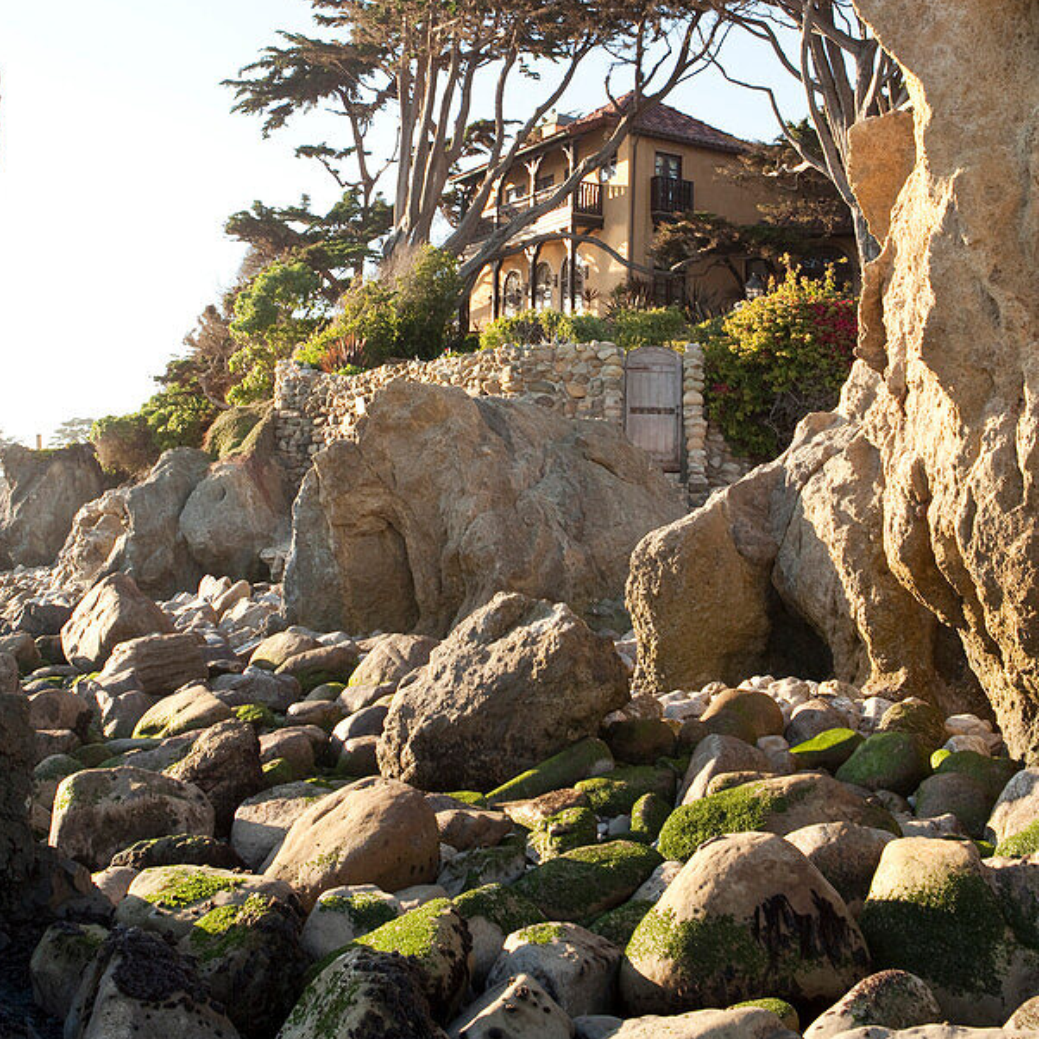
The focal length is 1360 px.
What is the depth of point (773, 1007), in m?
5.078
